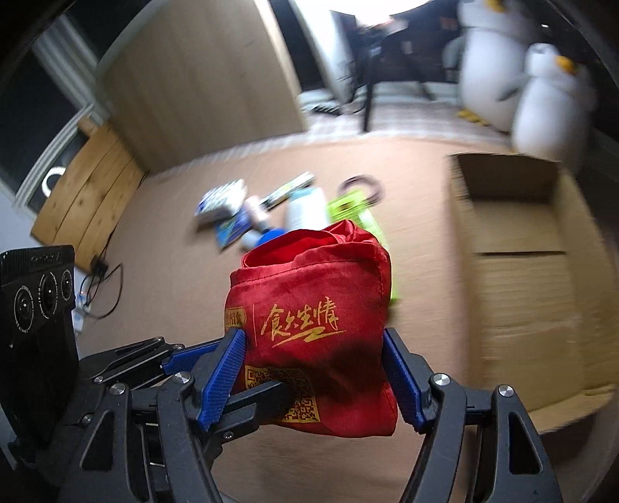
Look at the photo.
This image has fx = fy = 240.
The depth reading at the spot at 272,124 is 0.41 m.
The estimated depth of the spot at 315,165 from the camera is 0.34 m.
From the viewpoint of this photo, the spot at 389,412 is 0.10 m away.
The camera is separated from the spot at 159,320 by 0.32 m.
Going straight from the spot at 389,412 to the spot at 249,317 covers 0.09 m.
